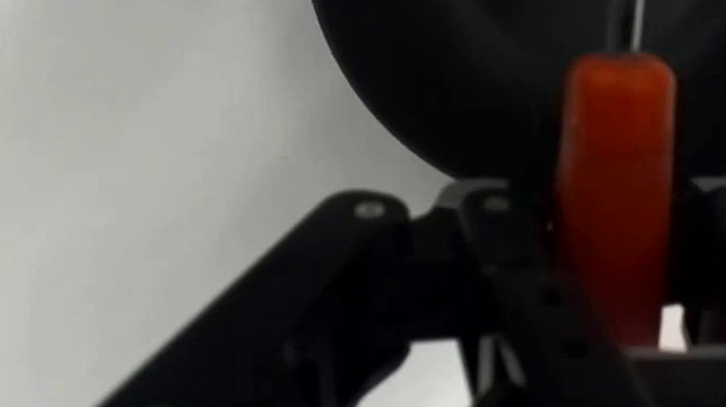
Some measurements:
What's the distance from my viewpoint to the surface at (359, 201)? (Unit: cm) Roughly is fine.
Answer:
13 centimetres.
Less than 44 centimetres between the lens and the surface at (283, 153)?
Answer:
yes
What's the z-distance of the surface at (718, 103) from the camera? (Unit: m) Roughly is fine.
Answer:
Somewhere near 0.26 metres.
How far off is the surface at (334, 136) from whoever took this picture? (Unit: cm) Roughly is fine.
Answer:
32 centimetres or so.
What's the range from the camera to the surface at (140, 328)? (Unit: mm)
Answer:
It's 351 millimetres away.
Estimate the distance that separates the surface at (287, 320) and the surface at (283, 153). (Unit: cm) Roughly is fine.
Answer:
Approximately 23 centimetres.
